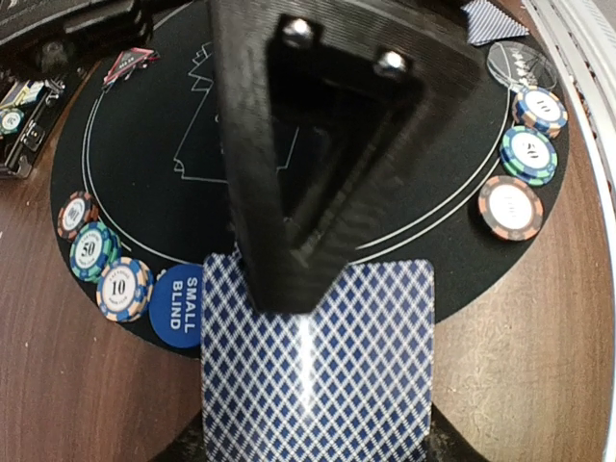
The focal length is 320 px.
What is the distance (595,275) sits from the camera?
5.68 inches

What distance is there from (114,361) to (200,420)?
141 millimetres

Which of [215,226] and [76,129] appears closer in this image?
[215,226]

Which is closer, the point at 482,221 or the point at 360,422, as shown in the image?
the point at 360,422

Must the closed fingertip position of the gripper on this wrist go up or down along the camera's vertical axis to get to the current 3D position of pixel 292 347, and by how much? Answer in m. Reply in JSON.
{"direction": "up", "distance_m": 0.028}

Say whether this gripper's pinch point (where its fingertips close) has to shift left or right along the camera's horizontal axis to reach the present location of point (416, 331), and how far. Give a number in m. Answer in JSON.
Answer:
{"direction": "right", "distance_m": 0.022}

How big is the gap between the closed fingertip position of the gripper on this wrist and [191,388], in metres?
0.10

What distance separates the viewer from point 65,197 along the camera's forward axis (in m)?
0.22

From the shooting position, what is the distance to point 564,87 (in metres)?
0.19

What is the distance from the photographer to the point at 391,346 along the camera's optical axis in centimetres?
7.2

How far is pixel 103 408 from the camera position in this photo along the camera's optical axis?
6.22 inches

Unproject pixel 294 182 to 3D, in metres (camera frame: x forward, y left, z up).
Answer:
(0.190, 0.013, 0.035)

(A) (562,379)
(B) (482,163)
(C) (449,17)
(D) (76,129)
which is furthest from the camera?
(D) (76,129)

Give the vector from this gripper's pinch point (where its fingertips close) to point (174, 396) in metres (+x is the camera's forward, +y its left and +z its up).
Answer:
(0.064, 0.081, -0.034)

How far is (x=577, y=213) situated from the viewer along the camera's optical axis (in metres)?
0.16

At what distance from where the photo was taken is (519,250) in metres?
0.15

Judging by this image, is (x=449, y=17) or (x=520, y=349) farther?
(x=520, y=349)

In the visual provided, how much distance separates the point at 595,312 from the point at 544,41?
250 millimetres

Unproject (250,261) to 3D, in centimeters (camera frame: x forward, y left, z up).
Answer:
(7.0, 1.4, -0.4)

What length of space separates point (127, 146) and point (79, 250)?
0.10 metres

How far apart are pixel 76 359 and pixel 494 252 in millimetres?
273

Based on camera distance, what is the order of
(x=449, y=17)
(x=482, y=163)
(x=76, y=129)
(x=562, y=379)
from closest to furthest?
(x=449, y=17) → (x=562, y=379) → (x=482, y=163) → (x=76, y=129)

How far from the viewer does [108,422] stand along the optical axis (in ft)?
0.51

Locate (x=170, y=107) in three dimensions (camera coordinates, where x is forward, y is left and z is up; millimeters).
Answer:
(234, 120, 110)

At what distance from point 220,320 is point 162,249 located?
0.14 metres

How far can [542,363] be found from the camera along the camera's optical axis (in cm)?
13.5

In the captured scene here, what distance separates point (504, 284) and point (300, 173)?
0.13 m
